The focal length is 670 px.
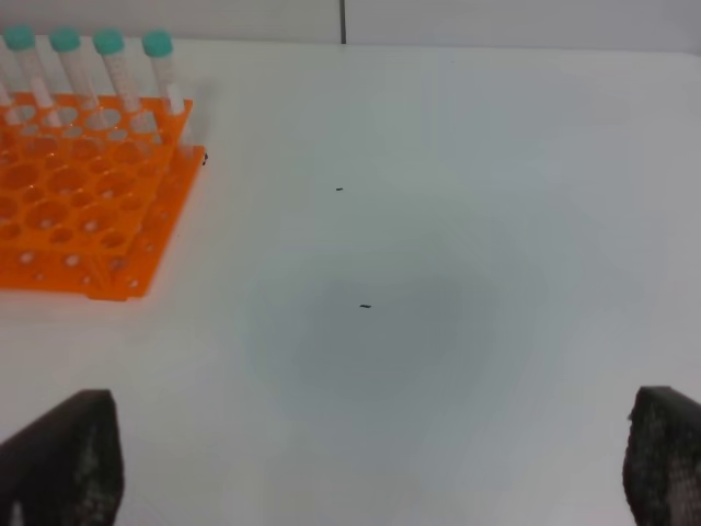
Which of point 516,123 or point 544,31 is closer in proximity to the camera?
point 516,123

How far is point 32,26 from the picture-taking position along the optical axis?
719 mm

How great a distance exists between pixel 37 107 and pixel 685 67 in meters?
0.587

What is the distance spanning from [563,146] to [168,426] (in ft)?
1.296

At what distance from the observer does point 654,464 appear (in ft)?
0.358

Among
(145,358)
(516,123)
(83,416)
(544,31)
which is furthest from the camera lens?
(544,31)

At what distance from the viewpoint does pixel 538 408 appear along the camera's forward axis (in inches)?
16.54

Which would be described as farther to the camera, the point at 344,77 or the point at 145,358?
the point at 344,77

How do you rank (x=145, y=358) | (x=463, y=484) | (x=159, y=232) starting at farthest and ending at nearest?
(x=159, y=232), (x=145, y=358), (x=463, y=484)

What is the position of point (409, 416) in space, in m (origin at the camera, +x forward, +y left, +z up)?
(0.418, -0.035, -0.096)

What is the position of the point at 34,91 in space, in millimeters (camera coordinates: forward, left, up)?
(518, 245, 133)

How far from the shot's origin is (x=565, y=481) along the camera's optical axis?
390mm

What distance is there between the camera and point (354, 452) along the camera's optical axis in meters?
0.403

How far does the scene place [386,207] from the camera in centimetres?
53.7

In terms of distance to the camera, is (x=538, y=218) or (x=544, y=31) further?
(x=544, y=31)

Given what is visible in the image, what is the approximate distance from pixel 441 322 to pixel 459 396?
2.25 inches

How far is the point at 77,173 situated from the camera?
1.625 ft

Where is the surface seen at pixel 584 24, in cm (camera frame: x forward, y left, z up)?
(65.8, -22.6, 23.4)

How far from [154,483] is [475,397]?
0.661 feet

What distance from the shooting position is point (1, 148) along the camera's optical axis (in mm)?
510

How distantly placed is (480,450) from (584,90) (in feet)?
1.266

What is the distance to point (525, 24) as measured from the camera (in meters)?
0.663

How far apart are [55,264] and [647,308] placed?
0.417 meters
